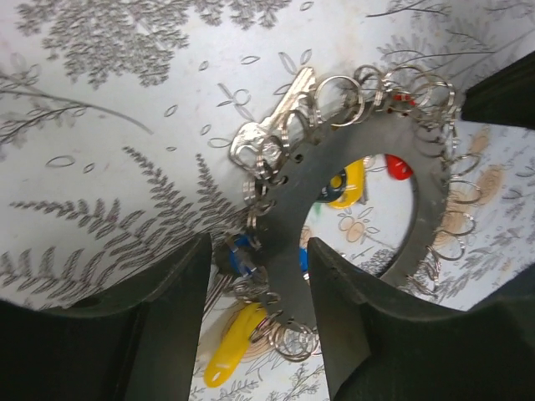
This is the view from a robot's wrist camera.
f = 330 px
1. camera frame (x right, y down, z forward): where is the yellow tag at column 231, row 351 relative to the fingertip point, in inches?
(-0.5, 2.3, 0.7)
